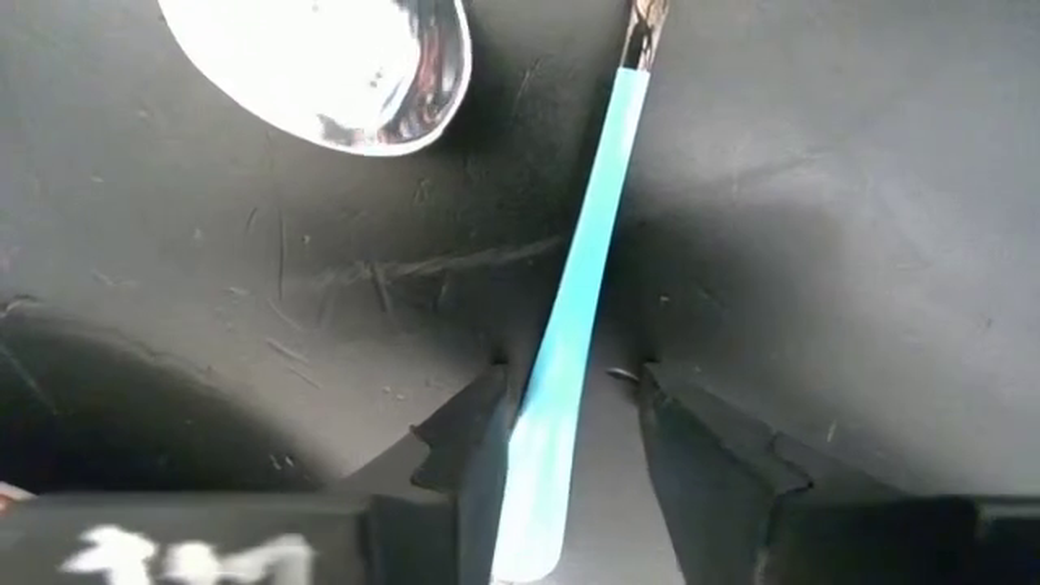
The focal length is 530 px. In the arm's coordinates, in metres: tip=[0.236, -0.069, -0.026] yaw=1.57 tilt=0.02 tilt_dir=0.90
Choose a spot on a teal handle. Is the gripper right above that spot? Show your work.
Teal handle: pixel (532, 522)
Spot straight below the gripper: (572, 383)
Offset right in the image ≈ -0.009 m
Offset up in the image ≈ -0.020 m
Image right, in the arm's axes = (cos(yaw), sin(yaw)) = (cos(1.57), sin(1.57)) = (0.001, 1.000)
Image up, in the arm's axes = (-sin(yaw), cos(yaw)) = (-1.000, 0.001)
Move = offset right × image right + offset up × image up = -0.009 × (0.001, 1.000) + (-0.020) × (-1.000, 0.001) = (0.020, -0.009) m
New position = tip + move = (0.236, -0.069) + (0.020, -0.009) = (0.256, -0.078) m
Distance to move = √(0.020² + (-0.009)²) = 0.022 m
Lined up (within 0.02 m)? 0.022 ≥ 0.02, so no
